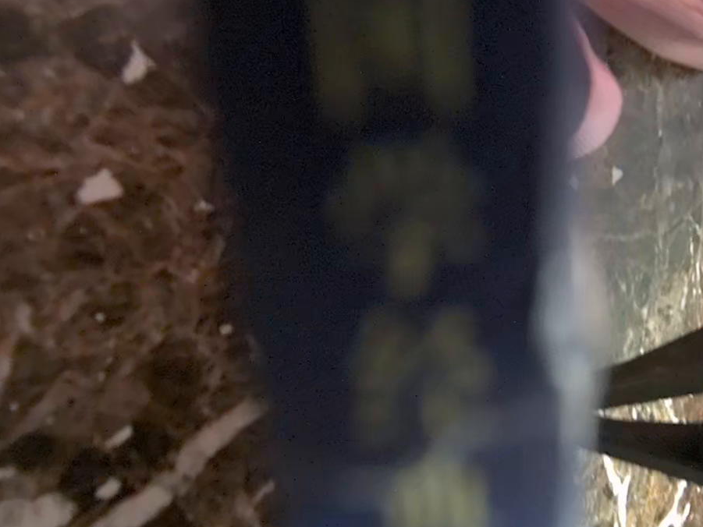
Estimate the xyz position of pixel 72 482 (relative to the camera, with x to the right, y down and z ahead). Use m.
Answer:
(-0.044, 0.034, 0.099)

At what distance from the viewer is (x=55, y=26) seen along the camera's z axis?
0.318ft

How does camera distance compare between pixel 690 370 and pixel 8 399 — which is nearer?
pixel 8 399

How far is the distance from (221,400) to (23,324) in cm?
3.3

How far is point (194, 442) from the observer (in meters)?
0.108

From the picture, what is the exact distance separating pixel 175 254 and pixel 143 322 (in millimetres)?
12

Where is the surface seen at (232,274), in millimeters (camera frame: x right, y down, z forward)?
(-21, 2, 112)

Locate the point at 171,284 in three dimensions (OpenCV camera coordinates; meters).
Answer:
(-0.031, 0.004, 0.106)

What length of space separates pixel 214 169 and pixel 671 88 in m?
0.190

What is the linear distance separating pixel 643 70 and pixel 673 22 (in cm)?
4.8

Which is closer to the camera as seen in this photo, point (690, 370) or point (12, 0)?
point (12, 0)

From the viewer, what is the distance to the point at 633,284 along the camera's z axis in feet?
0.625

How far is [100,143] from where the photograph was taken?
10.0cm

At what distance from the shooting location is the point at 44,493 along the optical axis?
97 mm

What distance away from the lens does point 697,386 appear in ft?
0.392

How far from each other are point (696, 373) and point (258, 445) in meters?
0.108

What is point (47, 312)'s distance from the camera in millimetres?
97

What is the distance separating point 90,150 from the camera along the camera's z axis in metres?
0.099

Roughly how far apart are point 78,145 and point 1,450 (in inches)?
1.80

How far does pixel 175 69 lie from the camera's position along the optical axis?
105 mm

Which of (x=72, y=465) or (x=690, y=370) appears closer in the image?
(x=72, y=465)
